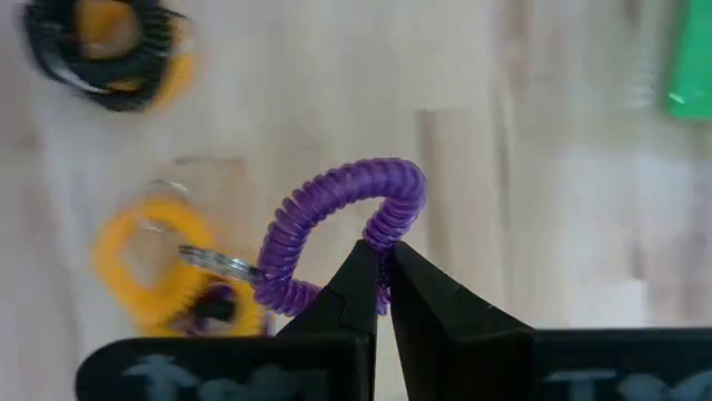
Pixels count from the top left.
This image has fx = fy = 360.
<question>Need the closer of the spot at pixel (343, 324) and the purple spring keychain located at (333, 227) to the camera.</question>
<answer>spot at pixel (343, 324)</answer>
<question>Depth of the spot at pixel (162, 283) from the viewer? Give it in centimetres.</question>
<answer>16.8</answer>
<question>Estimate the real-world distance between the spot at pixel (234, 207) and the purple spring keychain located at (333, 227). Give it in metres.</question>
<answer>0.050</answer>
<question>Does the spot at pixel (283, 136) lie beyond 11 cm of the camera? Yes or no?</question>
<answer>yes</answer>
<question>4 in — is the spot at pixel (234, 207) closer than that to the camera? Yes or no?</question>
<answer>no</answer>
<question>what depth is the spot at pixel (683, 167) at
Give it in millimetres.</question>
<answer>212</answer>
